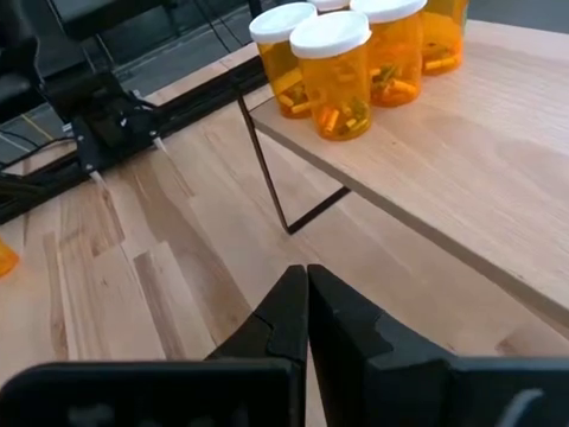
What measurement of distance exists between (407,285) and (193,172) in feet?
1.045

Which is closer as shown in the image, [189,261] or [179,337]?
[179,337]

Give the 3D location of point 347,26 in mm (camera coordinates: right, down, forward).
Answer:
(35, -103, 213)

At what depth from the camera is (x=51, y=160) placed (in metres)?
0.642

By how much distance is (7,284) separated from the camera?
45.9 centimetres

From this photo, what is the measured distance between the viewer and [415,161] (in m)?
0.222

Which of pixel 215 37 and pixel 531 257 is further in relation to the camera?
pixel 215 37

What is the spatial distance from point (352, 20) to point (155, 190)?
0.374 m

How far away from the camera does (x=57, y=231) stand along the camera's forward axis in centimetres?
50.7

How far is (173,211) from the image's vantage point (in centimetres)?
47.6

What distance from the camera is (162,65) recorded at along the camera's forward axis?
2981 mm

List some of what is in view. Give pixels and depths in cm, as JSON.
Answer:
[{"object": "shelf", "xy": [445, 172], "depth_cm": 21.0}]

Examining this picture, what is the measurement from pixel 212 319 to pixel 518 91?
11.67 inches

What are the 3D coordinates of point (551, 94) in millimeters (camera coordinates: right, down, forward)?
(159, -71, 232)

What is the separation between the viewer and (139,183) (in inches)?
21.18

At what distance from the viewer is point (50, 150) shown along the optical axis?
2.207 ft

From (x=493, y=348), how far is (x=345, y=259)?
0.138 m

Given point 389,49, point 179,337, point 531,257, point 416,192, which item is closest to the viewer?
point 531,257
